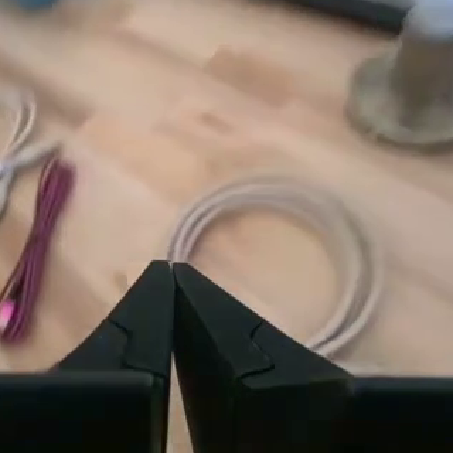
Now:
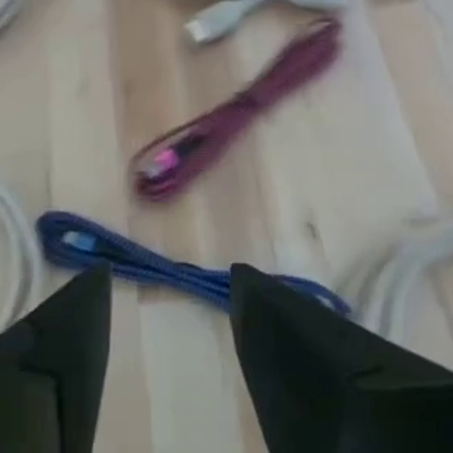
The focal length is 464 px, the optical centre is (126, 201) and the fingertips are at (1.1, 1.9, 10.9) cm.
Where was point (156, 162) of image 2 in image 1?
[3, 314]
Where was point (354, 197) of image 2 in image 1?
[133, 241]
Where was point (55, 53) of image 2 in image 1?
out of view
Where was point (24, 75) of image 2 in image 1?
out of view
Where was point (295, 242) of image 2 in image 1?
[117, 294]
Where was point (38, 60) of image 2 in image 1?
out of view
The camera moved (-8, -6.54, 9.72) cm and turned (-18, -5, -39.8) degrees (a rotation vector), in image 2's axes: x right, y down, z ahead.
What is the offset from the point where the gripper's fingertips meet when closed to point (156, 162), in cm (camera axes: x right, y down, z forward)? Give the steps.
Match in image 1: (3, 314)
Lens distortion: small
Corrected for the turn = (3, 314) rotated by (18, 5, 39.8) degrees = (48, 88)
Shift in x = 48 − 156 = -108 px
Pixels from centre = 48 − 126 = -78 px
Depth = (focal length × move right − pixels from centre × move ahead) ÷ shift = (464 × (-8) − (-78) × 9.72) ÷ (-108) = (-3712 − (-758.16)) ÷ (-108) = -2953.84 ÷ (-108) = 27.4 cm
Right of the camera = (x − centre x) × depth ÷ focal length = (156 − 126) × 27.4 ÷ 464 = 1.8 cm
Down from the camera = (y − centre y) × depth ÷ focal length = (162 − 201) × 27.4 ÷ 464 = -2.3 cm
From the fingertips = (right, down, depth) − fingertips = (1.8, -2.3, 27.4) − (1.1, 1.9, 10.9) = (0.7, -4.2, 16.5) cm
Is that point where the fingertips would close? no
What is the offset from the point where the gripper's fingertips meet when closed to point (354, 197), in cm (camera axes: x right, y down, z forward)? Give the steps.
Match in image 1: (133, 241)
Lens distortion: small
Corrected for the turn = (133, 241) rotated by (18, 5, 39.8) degrees = (193, 114)
Shift in x = 193 − 354 = -161 px
Pixels from centre = 193 − 126 = 67 px
Depth = (focal length × move right − pixels from centre × move ahead) ÷ shift = (464 × (-8) − 67 × 9.72) ÷ (-161) = (-3712 − 651.24) ÷ (-161) = -4363.24 ÷ (-161) = 27.1 cm
Right of the camera = (x − centre x) × depth ÷ focal length = (354 − 126) × 27.1 ÷ 464 = 13.3 cm
Down from the camera = (y − centre y) × depth ÷ focal length = (197 − 201) × 27.1 ÷ 464 = -0.2 cm
From the fingertips = (right, down, depth) − fingertips = (13.3, -0.2, 27.1) − (1.1, 1.9, 10.9) = (12.2, -2.1, 16.2) cm
Is that point where the fingertips would close? no
